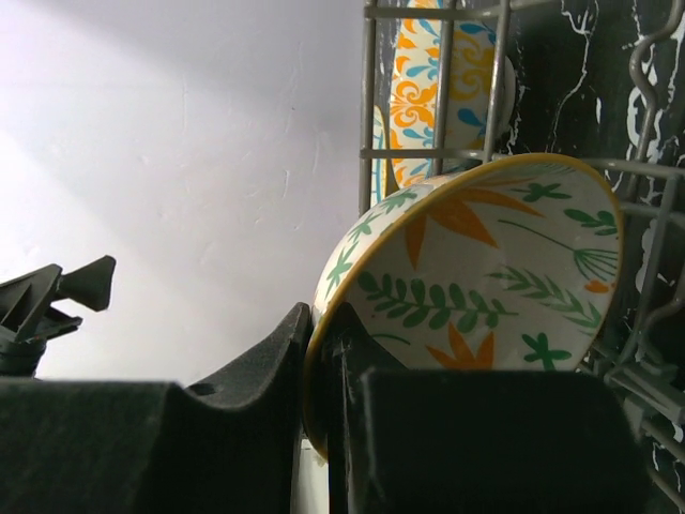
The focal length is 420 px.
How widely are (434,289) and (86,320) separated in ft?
3.179

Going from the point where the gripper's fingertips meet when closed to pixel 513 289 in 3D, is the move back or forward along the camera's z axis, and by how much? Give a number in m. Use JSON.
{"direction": "forward", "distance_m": 0.026}

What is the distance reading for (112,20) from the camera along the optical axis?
701 millimetres

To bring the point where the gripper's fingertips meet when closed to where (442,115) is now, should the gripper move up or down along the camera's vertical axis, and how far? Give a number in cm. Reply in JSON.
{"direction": "up", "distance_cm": 8.9}

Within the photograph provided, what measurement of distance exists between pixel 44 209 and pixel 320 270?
0.560m

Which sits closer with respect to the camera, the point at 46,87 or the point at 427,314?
the point at 427,314

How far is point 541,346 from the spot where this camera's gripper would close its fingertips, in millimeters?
94

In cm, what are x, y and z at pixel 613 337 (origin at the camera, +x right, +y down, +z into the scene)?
(11.0, 3.1, 17.0)

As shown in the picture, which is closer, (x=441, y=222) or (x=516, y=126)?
(x=441, y=222)

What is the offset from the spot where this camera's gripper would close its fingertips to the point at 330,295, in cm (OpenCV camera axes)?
(0.5, -0.8, -3.5)

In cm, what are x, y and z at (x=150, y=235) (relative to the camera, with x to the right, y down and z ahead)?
(-39.5, -5.3, 86.0)

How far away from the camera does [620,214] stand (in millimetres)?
137

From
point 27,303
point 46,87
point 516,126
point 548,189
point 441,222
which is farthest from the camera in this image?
point 46,87

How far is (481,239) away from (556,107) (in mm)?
89

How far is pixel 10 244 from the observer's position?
83.4 cm

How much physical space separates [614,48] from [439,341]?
0.138 m

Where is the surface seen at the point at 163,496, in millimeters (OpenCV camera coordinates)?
(-15, 19, 34)

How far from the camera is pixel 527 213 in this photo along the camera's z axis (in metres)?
0.153

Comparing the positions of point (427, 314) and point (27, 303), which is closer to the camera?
point (427, 314)

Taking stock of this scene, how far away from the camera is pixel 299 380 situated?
0.113 metres

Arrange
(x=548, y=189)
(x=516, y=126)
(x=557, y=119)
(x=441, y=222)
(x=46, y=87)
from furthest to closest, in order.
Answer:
(x=46, y=87) > (x=516, y=126) > (x=557, y=119) > (x=441, y=222) > (x=548, y=189)

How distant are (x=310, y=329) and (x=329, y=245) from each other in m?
0.789

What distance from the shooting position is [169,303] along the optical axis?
0.927 metres

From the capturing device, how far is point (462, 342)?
18.6 cm

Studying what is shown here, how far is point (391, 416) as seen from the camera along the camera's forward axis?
3.7cm

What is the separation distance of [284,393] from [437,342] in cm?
11.6

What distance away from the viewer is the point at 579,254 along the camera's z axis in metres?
0.154
